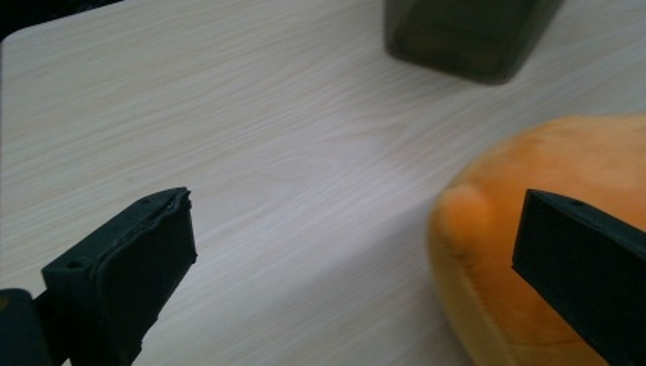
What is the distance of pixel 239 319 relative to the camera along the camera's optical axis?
7.45 inches

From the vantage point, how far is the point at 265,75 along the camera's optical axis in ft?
1.03

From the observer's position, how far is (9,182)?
0.830 feet

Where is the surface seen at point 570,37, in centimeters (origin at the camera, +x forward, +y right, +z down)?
(32.8, 24.8, -14.6)

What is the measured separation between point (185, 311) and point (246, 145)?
0.421ft

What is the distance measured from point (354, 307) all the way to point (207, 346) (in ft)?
0.28

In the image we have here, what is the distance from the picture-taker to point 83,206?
0.24m

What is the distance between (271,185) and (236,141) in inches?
2.16

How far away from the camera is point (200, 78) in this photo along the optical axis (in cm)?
31.5

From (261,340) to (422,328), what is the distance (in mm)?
90

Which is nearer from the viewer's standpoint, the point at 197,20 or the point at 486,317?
the point at 486,317

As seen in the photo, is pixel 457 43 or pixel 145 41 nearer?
pixel 457 43

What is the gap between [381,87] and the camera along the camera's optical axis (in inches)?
11.68

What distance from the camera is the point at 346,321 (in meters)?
0.19

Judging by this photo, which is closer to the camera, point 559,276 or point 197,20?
point 559,276

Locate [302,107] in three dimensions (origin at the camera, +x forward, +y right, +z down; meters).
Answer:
(0.286, -0.018, -0.065)

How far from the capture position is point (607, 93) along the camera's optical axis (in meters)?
0.28
